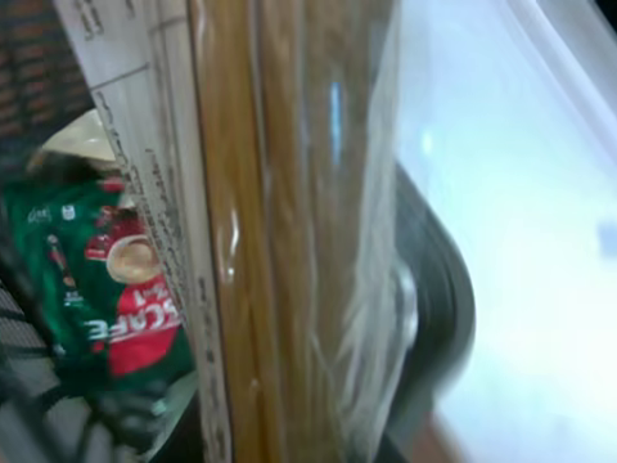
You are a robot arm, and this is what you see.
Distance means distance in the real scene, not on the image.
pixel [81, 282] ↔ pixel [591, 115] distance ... 44 centimeters.
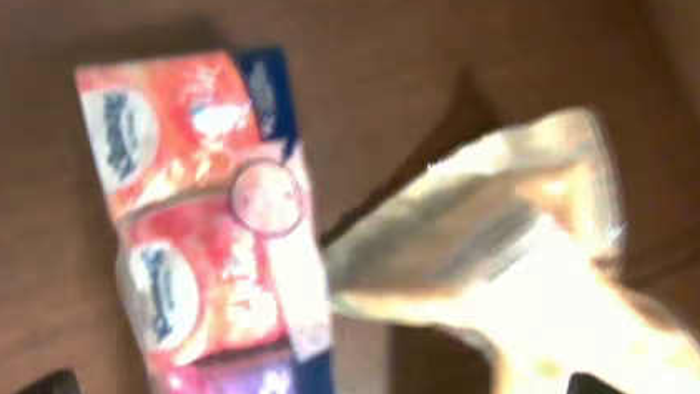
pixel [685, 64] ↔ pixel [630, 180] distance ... 8 centimeters.
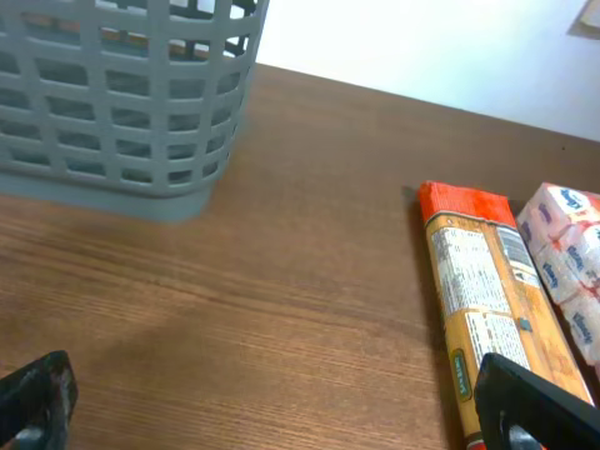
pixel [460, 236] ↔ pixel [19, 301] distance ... 32 centimeters.
